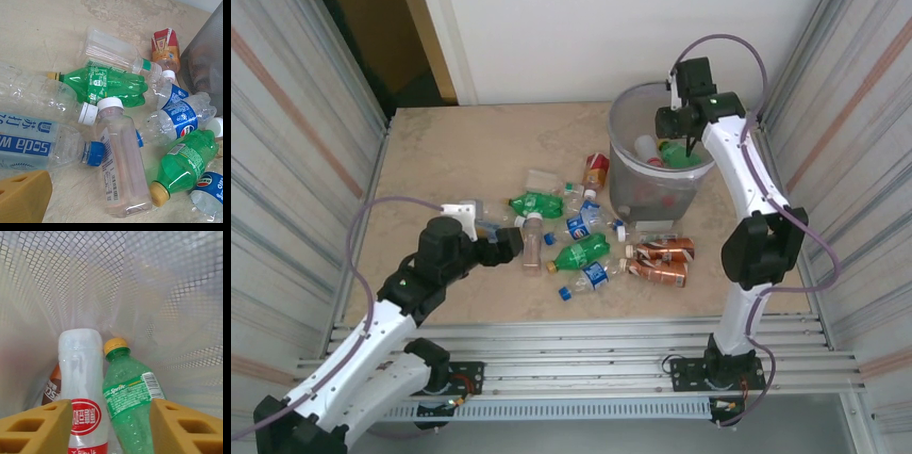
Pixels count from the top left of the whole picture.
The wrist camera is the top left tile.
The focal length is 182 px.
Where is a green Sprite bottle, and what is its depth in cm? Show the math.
Location: (191, 160)
Edges: (168, 152), (196, 182)
Size in pixels = sqrt((196 - 168)^2 + (182 - 152)^2) = 41 px
Physical size ≈ 5.8 cm
Distance from the camera = focal length * physical size / size in pixels = 182 * 5.8 / 41 = 25.7 cm
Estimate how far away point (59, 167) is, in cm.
20.6
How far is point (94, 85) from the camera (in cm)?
28.5
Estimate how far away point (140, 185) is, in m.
0.213
